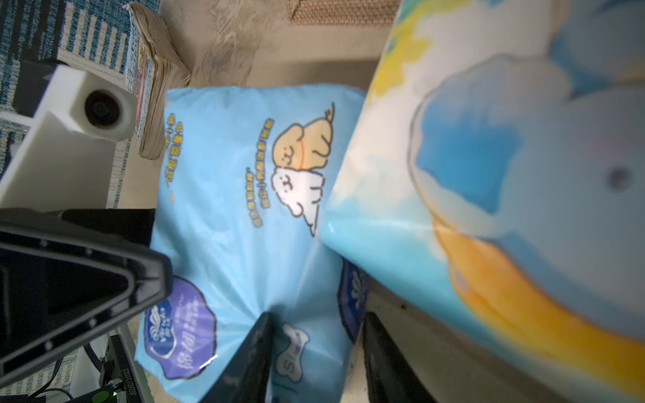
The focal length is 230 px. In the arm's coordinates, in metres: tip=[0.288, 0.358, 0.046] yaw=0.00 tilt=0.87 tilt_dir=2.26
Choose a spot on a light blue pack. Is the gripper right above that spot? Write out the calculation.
Light blue pack: at (245, 210)
Spot straight below the gripper: (320, 328)
Gap right in the picture: about -0.017 m
Gap up in the picture: about 0.045 m
Picture right, in the arm's axes = (cos(yaw), sin(yaw)) = (cos(0.00), sin(0.00)) = (1.000, 0.000)
Picture up, in the arm's axes = (-sin(yaw), cos(yaw)) = (0.000, 1.000)
Move = gap right * picture right + gap up * picture up = -0.017 * (1.000, 0.000) + 0.045 * (0.000, 1.000) = (-0.017, 0.045) m
Target = tip + move = (0.288, 0.358) + (-0.017, 0.045) = (0.271, 0.403) m
Length of the move = sqrt((-0.017)^2 + 0.045^2) = 0.048 m
Lined up (within 0.02 m)? 0.048 >= 0.02, so no
